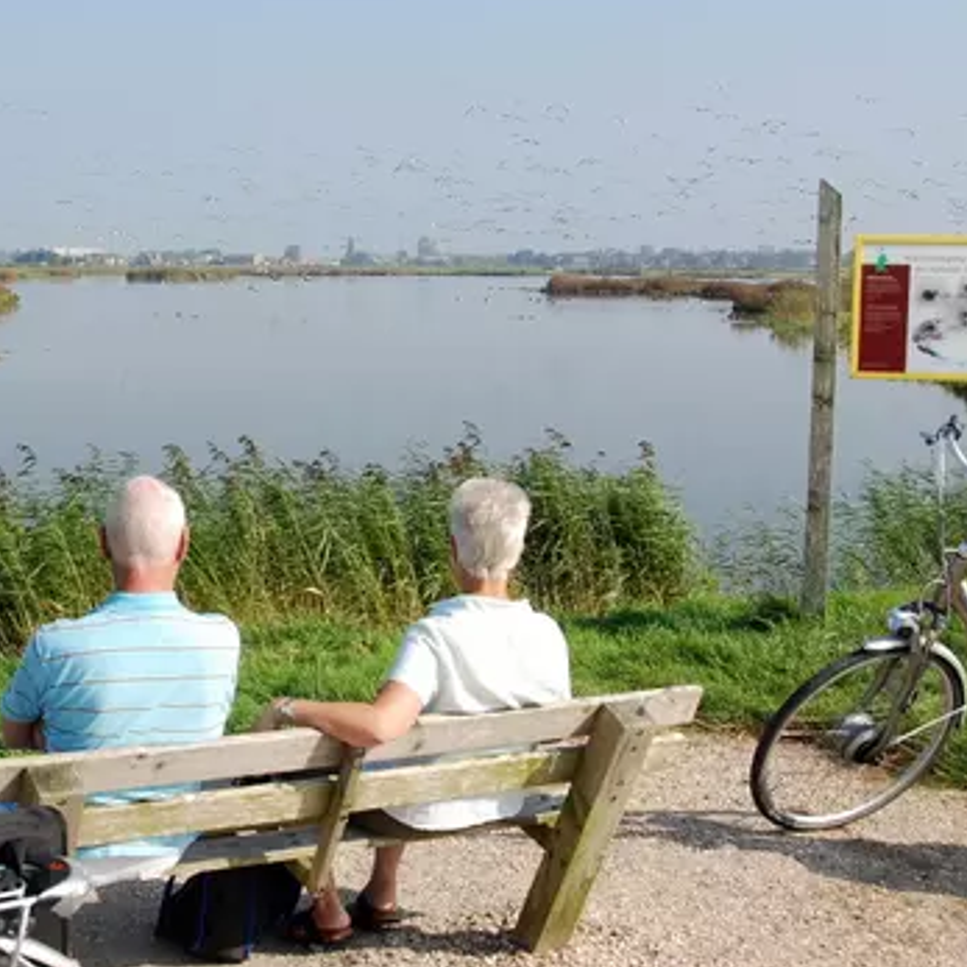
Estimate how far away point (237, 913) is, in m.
4.230
